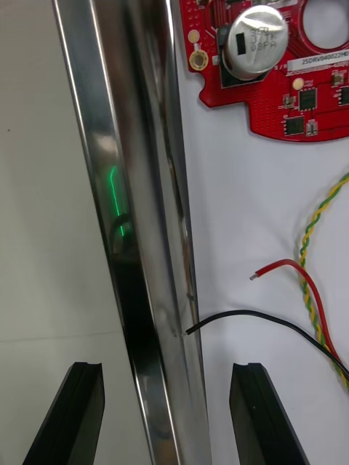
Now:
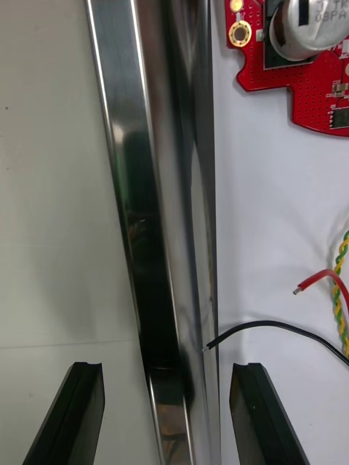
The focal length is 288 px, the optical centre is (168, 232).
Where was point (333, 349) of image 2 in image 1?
[306, 335]
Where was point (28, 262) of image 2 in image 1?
[31, 263]
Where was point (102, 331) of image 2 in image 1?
[97, 324]
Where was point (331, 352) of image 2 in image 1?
[306, 339]
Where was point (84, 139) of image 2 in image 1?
[74, 154]
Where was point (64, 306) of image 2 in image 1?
[63, 301]
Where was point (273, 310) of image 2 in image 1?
[249, 300]
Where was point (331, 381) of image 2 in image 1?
[308, 366]
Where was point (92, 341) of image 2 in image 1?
[89, 332]
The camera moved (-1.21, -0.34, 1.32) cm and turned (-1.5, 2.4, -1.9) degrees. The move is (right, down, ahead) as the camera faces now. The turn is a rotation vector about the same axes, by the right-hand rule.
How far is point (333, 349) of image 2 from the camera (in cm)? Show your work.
Match in image 1: (306, 335)
Lens distortion: small
Corrected for the turn = (306, 335) rotated by (1.5, -2.4, 1.9) degrees = (287, 329)
Shift in x = 287 − 333 = -46 px
Pixels from centre = 287 − 168 = 119 px
Depth = (focal length × move right − pixels from centre × move ahead) / shift = (288 × (-1.21) − 119 × 1.32) / (-46) = (-348.48 − 157.08) / (-46) = -505.56 / (-46) = 11.0 cm
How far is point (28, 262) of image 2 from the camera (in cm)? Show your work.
Match in image 1: (31, 263)
Lens distortion: small
Corrected for the turn = (31, 263) rotated by (1.5, -2.4, 1.9) degrees = (15, 251)
Shift in x = 15 − 28 = -13 px
Pixels from centre = 15 − 168 = -153 px
Depth = (focal length × move right − pixels from centre × move ahead) / shift = (288 × (-1.21) − (-153) × 1.32) / (-13) = (-348.48 − (-201.96)) / (-13) = -146.52 / (-13) = 11.3 cm
